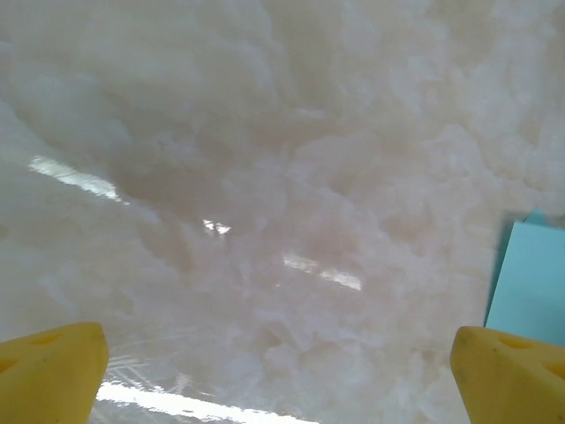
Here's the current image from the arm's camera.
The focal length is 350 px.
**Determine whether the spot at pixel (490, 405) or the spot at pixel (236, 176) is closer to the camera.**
The spot at pixel (490, 405)

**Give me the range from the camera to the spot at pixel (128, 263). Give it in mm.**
143 mm

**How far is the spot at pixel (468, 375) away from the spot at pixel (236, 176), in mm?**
111 mm

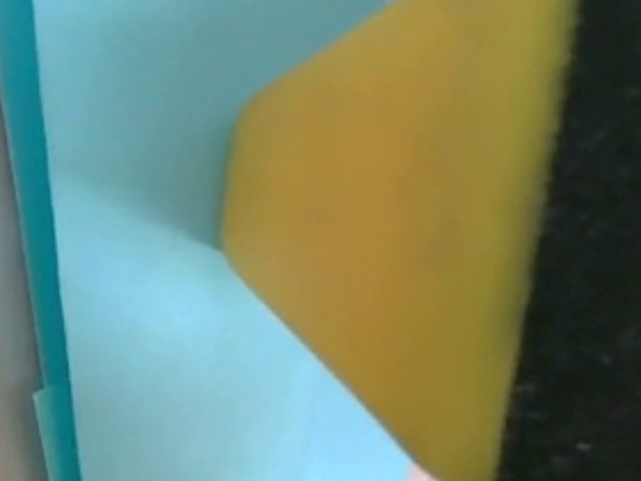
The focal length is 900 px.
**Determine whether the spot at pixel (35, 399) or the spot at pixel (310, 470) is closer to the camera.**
The spot at pixel (35, 399)

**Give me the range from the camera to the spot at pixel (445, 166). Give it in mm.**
52 mm

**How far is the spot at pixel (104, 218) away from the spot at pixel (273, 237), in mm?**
19 mm

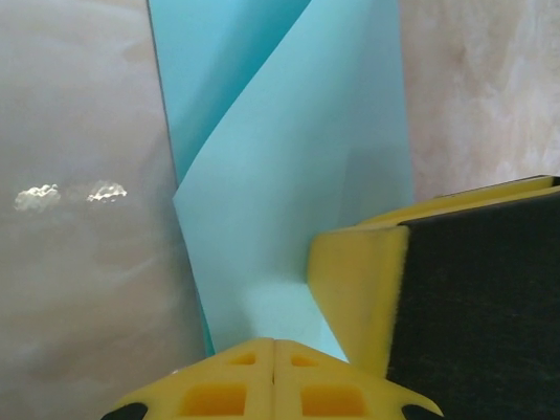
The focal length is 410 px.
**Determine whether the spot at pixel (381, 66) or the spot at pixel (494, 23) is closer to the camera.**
The spot at pixel (381, 66)

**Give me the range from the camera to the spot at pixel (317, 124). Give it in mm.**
117 mm

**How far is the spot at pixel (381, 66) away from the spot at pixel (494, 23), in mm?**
94 mm

